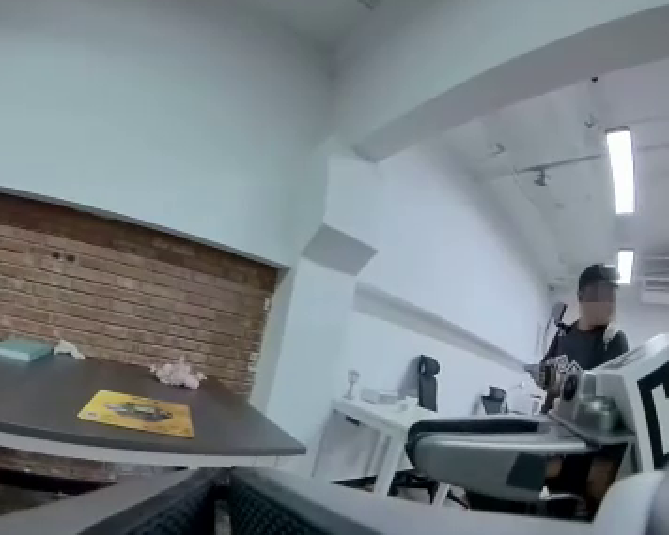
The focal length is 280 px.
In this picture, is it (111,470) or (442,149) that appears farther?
(442,149)

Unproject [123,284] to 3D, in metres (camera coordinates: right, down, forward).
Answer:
(-0.943, 0.039, 1.055)

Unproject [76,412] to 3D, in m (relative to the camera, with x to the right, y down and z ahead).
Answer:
(-0.569, 0.315, 0.403)

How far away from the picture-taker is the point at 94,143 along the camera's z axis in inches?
37.01

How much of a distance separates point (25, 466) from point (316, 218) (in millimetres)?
1943

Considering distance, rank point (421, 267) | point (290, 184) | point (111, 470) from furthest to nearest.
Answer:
point (421, 267) → point (290, 184) → point (111, 470)

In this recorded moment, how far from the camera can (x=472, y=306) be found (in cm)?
302.3

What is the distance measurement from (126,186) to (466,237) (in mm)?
3041

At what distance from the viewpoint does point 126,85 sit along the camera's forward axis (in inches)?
41.83

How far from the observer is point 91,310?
934mm

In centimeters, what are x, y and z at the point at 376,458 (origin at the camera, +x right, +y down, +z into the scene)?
(44.4, 152.6, 208.0)

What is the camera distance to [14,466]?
1.725 ft

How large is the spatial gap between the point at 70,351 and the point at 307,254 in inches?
49.81

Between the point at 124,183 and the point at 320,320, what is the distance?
3.909 ft

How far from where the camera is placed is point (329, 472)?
1717 millimetres

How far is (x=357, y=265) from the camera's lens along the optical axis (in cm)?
173.9

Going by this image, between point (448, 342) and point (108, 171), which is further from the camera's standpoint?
point (448, 342)

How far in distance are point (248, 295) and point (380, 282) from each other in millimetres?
940

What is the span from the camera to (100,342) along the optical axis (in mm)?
938

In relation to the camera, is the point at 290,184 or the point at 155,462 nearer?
the point at 155,462

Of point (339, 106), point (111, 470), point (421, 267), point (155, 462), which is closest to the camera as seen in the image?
point (155, 462)

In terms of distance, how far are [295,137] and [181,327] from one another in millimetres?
1289

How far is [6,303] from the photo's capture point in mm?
674
